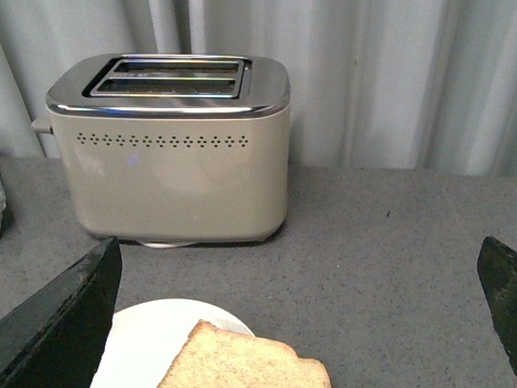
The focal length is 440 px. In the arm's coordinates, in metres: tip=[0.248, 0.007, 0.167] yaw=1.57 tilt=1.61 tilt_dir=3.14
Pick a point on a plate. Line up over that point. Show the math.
Plate: pixel (149, 333)
Spot straight below the gripper: below the image
Gap right in the image ≈ -0.116 m
Gap up in the image ≈ 0.200 m
Image right, in the arm's axes = (cos(yaw), sin(yaw)) = (cos(1.57), sin(1.57)) = (0.001, 1.000)
Image up, in the arm's axes = (-sin(yaw), cos(yaw)) = (-1.000, 0.001)
Move = gap right × image right + gap up × image up = -0.116 × (0.001, 1.000) + 0.200 × (-1.000, 0.001) = (-0.200, -0.116) m
Target = tip + move = (0.248, 0.007) + (-0.200, -0.116) = (0.048, -0.109) m
Length of the move = √((-0.200)² + (-0.116)²) = 0.231 m
Lined up to begin with (within 0.02 m)? 0.231 ≥ 0.02, so no
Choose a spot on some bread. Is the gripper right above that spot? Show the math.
Bread: pixel (222, 368)
Spot straight below the gripper: below the image
Gap right in the image ≈ -0.043 m
Gap up in the image ≈ 0.149 m
Image right, in the arm's axes = (cos(yaw), sin(yaw)) = (cos(1.57), sin(1.57)) = (0.001, 1.000)
Image up, in the arm's axes = (-sin(yaw), cos(yaw)) = (-1.000, 0.001)
Move = gap right × image right + gap up × image up = -0.043 × (0.001, 1.000) + 0.149 × (-1.000, 0.001) = (-0.149, -0.043) m
Target = tip + move = (0.248, 0.007) + (-0.149, -0.043) = (0.099, -0.036) m
Length of the move = √((-0.149)² + (-0.043)²) = 0.155 m
Lined up (within 0.02 m)? 0.155 ≥ 0.02, so no
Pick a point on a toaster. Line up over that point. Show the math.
Toaster: pixel (173, 140)
Spot straight below the gripper: below the image
Gap right in the image ≈ -0.093 m
Gap up in the image ≈ 0.299 m
Image right, in the arm's axes = (cos(yaw), sin(yaw)) = (cos(1.57), sin(1.57)) = (0.001, 1.000)
Image up, in the arm's axes = (-sin(yaw), cos(yaw)) = (-1.000, 0.001)
Move = gap right × image right + gap up × image up = -0.093 × (0.001, 1.000) + 0.299 × (-1.000, 0.001) = (-0.299, -0.093) m
Target = tip + move = (0.248, 0.007) + (-0.299, -0.093) = (-0.051, -0.086) m
Length of the move = √((-0.299)² + (-0.093)²) = 0.313 m
Lined up to begin with (within 0.02 m)? 0.313 ≥ 0.02, so no
